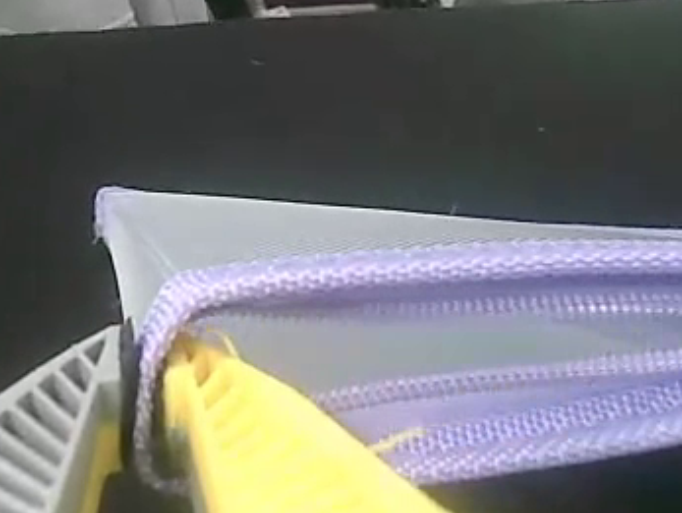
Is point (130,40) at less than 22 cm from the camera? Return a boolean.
false
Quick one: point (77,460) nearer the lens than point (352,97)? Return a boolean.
true
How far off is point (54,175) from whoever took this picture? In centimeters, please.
Roughly 34.8 cm from the viewpoint.
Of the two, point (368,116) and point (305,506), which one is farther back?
Point (368,116) is deeper.
